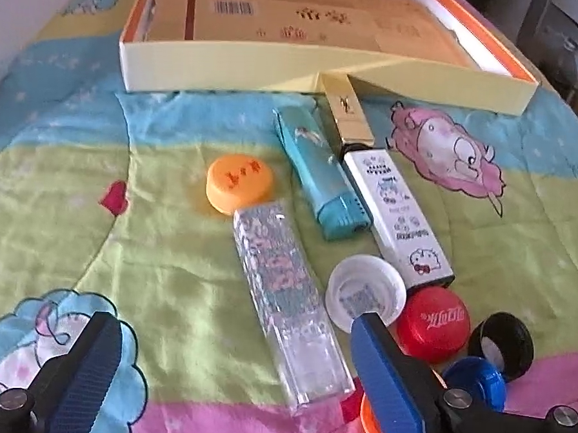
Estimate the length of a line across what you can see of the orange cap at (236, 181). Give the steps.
Actual size ≈ 3.1 cm
Edge pixels: (206, 192), (270, 169)
Size in the image = √((270 − 206)² + (192 − 169)²) = 68 px
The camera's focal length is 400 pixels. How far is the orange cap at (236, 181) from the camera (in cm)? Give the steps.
Depth = focal length × actual size / size in the image = 400 × 3.1 / 68 = 18.2 cm
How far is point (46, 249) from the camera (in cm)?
15.6
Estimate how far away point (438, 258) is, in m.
0.15
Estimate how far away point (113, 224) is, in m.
0.17
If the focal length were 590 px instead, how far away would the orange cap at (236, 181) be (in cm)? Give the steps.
Depth = focal length × actual size / size in the image = 590 × 3.1 / 68 = 26.9 cm
